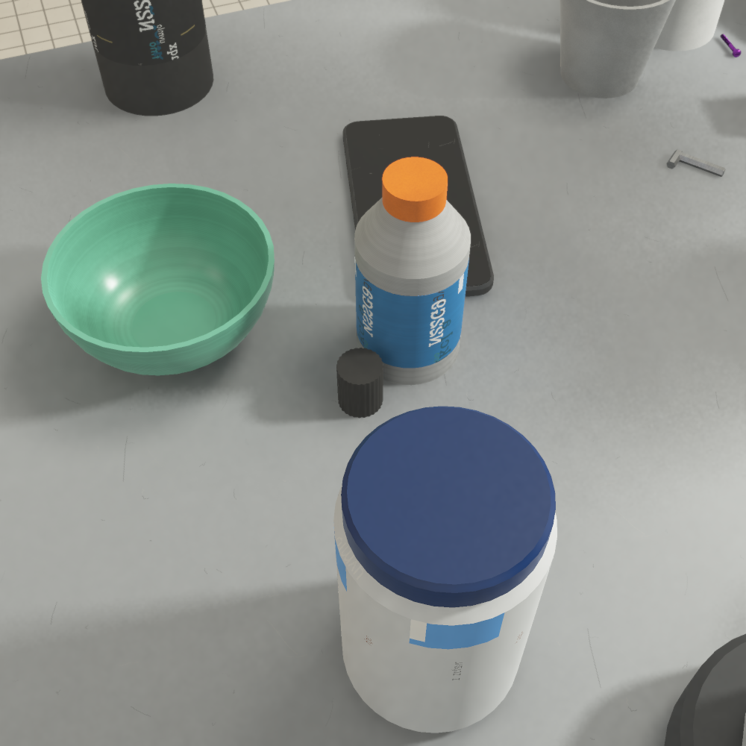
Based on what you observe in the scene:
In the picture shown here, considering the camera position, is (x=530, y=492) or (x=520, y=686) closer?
(x=530, y=492)

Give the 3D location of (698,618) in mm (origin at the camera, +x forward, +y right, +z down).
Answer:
(448, 148, 112)

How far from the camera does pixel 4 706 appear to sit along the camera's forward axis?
425mm

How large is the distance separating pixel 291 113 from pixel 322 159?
2.04 inches

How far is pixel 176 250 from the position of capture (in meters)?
0.567

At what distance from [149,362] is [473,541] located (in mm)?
226

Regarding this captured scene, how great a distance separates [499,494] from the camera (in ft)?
1.081

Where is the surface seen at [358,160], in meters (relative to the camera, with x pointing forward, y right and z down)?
(0.627, -0.009, -0.135)

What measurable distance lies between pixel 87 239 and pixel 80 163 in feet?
0.394

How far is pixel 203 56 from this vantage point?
0.660 meters

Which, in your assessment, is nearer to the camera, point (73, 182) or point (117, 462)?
point (117, 462)

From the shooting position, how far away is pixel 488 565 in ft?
1.029

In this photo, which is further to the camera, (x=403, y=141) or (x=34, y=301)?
(x=403, y=141)

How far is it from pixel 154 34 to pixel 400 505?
0.416 meters

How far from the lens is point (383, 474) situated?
33.4 centimetres

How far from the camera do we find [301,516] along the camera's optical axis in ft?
1.577

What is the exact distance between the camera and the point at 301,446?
1.658 ft
